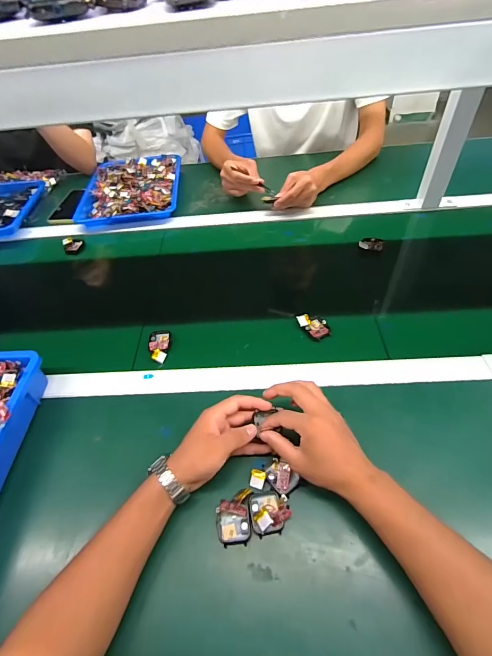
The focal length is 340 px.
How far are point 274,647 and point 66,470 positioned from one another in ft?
1.040

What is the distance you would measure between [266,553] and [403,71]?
1.522 ft

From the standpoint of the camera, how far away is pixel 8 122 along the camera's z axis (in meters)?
0.287

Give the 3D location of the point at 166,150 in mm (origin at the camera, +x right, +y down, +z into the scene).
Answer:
(-341, -763, 1468)

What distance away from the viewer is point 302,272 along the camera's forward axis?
1.162 meters

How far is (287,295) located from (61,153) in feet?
2.562

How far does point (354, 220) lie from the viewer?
117.8cm

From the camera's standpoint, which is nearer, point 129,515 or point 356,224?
point 129,515

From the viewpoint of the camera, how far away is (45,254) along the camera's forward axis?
874 mm

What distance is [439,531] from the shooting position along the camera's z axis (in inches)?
12.53

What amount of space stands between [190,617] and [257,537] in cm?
9.9

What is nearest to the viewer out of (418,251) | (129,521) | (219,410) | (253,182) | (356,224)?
(129,521)

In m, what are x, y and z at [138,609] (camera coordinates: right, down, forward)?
(-0.109, 0.287, 0.349)

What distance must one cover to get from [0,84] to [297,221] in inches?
24.55

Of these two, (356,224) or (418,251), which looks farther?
(356,224)

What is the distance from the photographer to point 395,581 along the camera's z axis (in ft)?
1.156

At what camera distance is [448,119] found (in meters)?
0.626

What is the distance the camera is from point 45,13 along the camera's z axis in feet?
0.803

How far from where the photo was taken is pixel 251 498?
41.2cm

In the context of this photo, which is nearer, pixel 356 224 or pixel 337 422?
pixel 337 422

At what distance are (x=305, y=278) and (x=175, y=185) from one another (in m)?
0.527

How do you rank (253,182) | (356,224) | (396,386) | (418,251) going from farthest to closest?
(356,224), (418,251), (253,182), (396,386)

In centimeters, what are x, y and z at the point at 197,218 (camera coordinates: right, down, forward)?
(-11.6, -26.1, 81.8)
